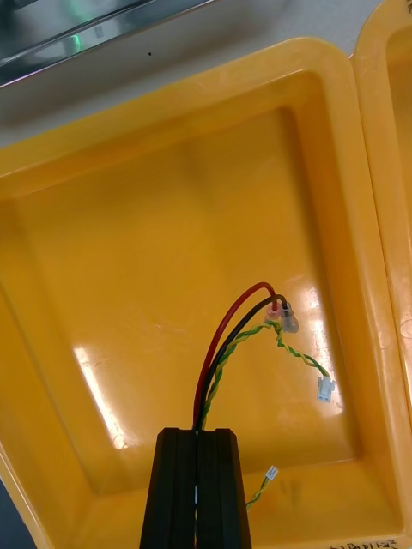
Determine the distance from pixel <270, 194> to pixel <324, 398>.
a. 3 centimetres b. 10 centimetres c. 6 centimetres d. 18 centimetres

d

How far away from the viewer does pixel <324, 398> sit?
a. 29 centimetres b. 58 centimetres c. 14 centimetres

a

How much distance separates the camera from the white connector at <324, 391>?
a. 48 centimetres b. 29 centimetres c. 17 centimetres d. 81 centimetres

b

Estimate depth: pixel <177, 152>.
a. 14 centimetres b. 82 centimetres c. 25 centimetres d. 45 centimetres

c

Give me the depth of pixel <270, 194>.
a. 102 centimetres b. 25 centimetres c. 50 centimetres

b

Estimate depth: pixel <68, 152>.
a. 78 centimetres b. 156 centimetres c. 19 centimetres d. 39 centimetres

c

